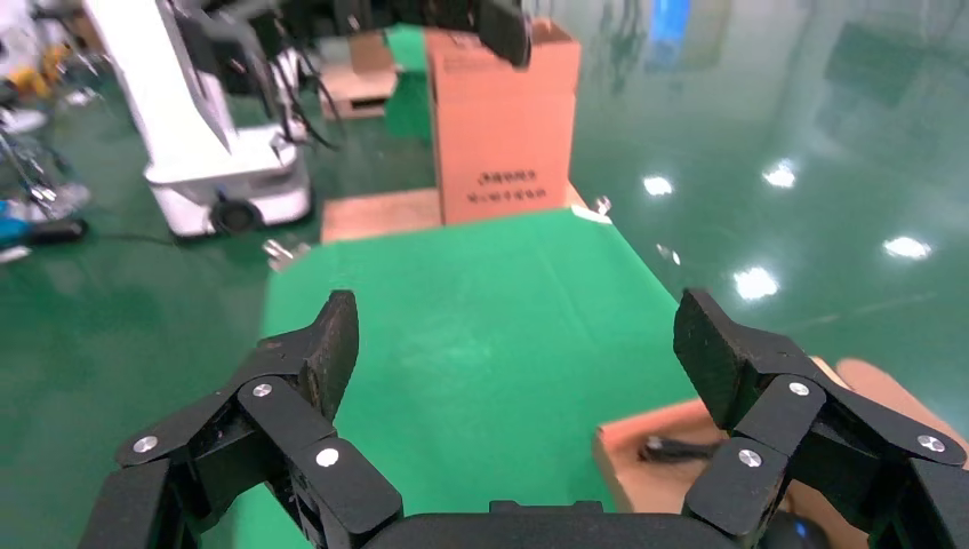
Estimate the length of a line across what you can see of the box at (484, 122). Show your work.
Physical size ≈ 39.0 cm
Edges: (433, 127), (573, 115)
Size in the image = √((573 − 433)² + (127 − 115)²) = 141 px
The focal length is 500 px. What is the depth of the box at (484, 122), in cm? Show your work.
Distance from the camera = focal length × physical size ÷ size in the image = 500 × 39.0 ÷ 141 = 138.3 cm
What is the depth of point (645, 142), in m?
2.421
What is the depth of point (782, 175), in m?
2.164
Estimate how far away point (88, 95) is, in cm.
325.3
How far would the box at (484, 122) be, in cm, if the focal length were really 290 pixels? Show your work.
Distance from the camera = focal length × physical size ÷ size in the image = 290 × 39.0 ÷ 141 = 80.2 cm
